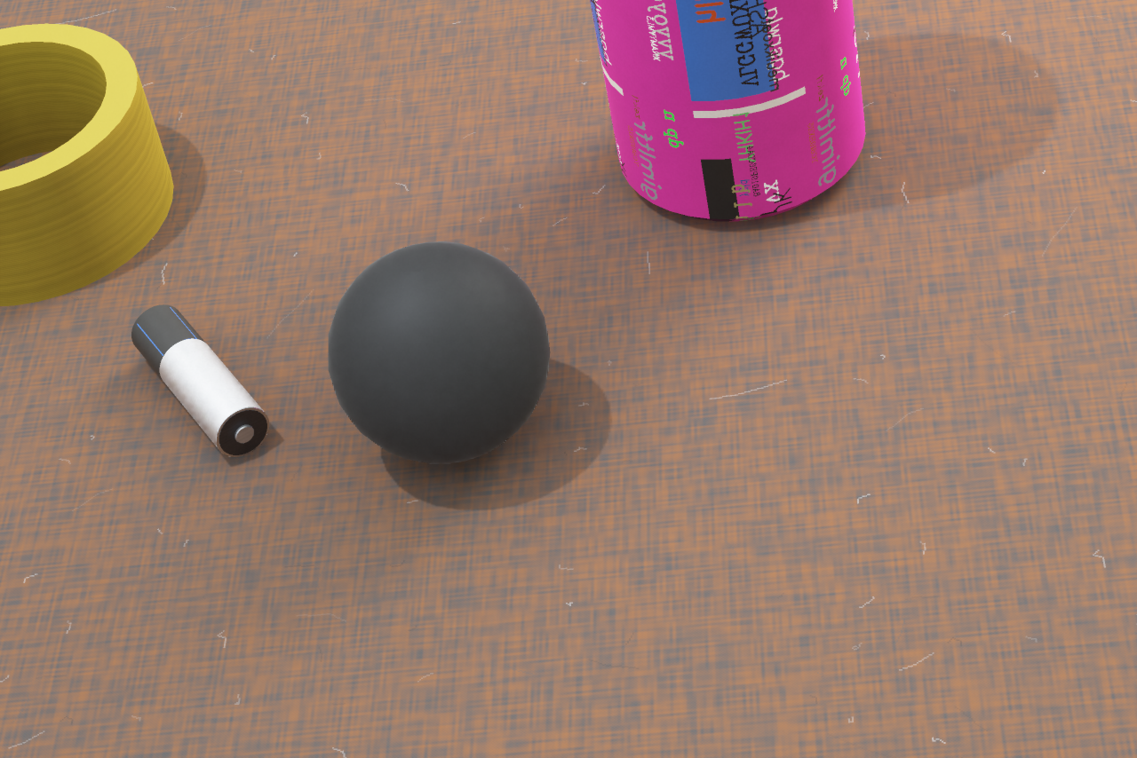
Is the spot at (218, 7) or is the ball at (438, 352) the farther one from the camera? Use a full sentence.

Depth comparison of the spot at (218, 7) and the ball at (438, 352): the farther is the spot at (218, 7).

Is the battery at (200, 381) or is the spot at (284, 74) the farther one from the camera? Use a full sentence.

Depth comparison of the battery at (200, 381) and the spot at (284, 74): the farther is the spot at (284, 74).

Camera distance of the spot at (29, 163)? Use a full sentence.

The spot at (29, 163) lies at roughly 86.2 cm from the camera.

camera to the spot at (868, 27) distance pls
Use a full sentence.

In this image, the depth of the spot at (868, 27) is roughly 92.7 cm.

depth from camera for the spot at (461, 365)
Use a full sentence.

The z-distance from the camera to the spot at (461, 365) is 75.0 cm.

If I drew a straight line from the spot at (868, 27) to the ball at (438, 352), how long would it be? Use a full sentence.

The real-world distance between the spot at (868, 27) and the ball at (438, 352) is approximately 25.8 cm.

Quick one: depth of the spot at (39, 214)? Use a full sentence.

The camera is separated from the spot at (39, 214) by 86.4 cm.

